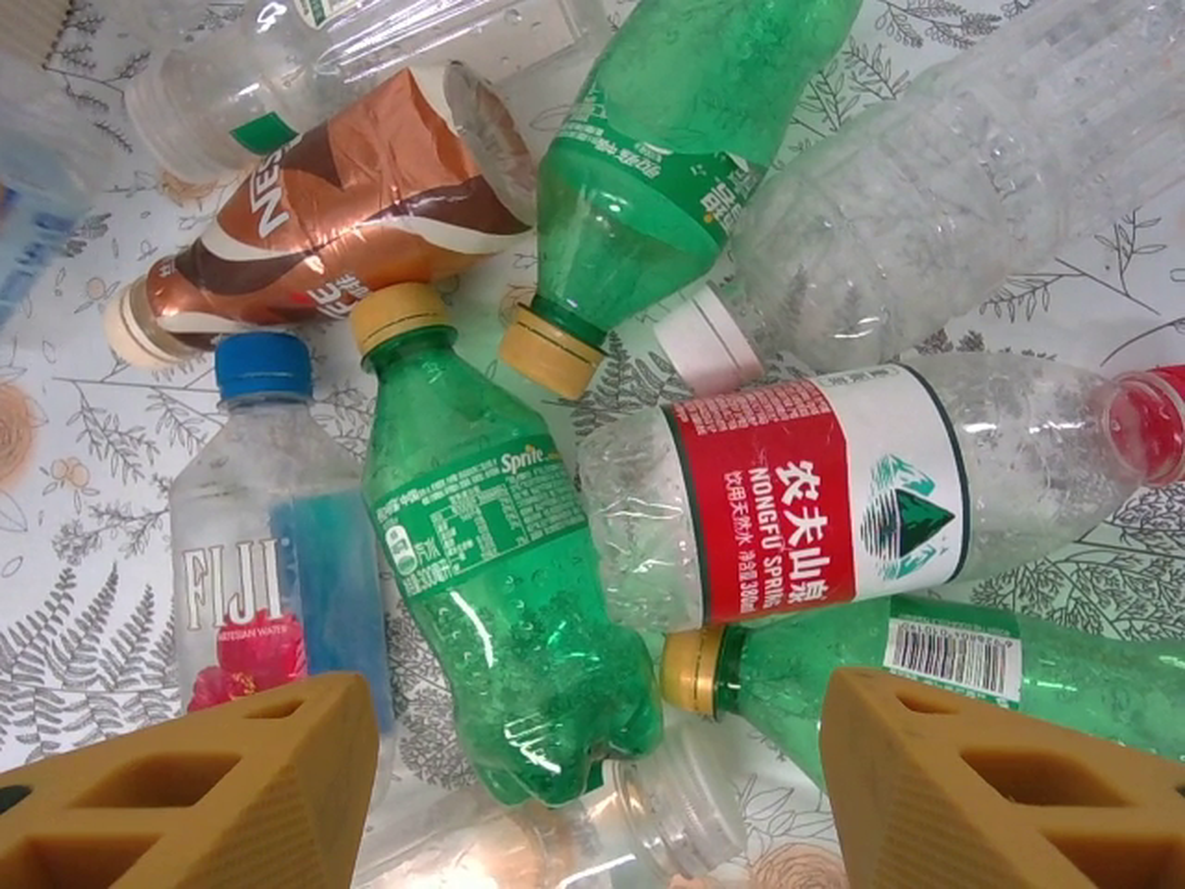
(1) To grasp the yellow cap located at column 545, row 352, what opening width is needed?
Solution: 0.017m.
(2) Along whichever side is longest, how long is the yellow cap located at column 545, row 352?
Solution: 0.028m.
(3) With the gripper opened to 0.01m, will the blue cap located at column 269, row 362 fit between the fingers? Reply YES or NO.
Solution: NO.
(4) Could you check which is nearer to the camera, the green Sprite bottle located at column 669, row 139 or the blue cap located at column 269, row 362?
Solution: The green Sprite bottle.
